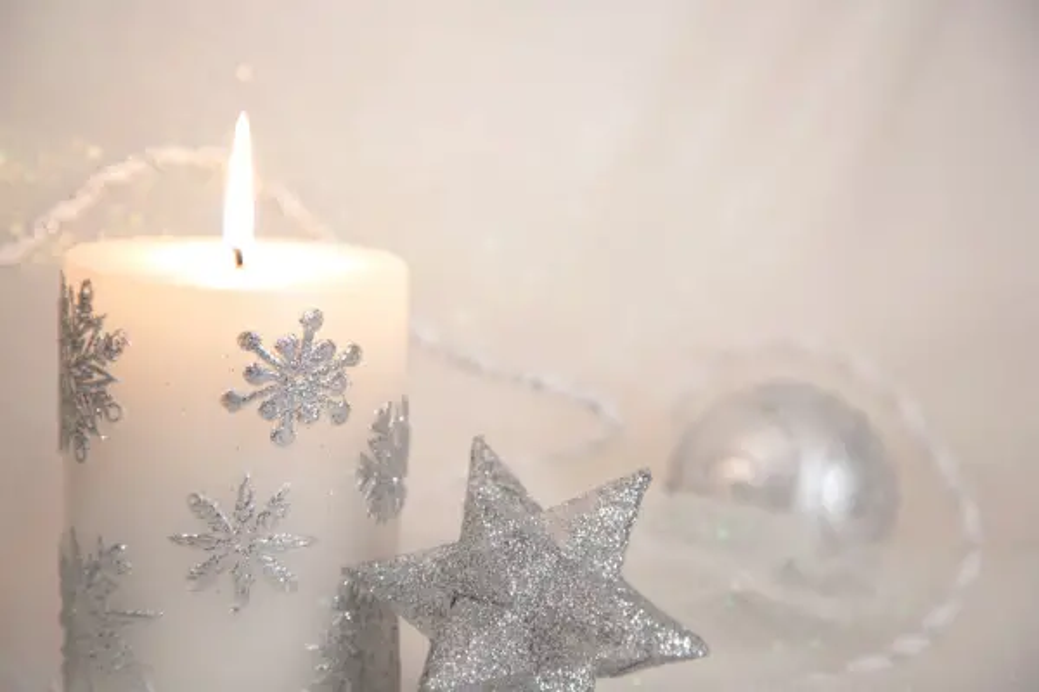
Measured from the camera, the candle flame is 16 inches away.
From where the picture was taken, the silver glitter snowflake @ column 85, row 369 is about 15 inches away.
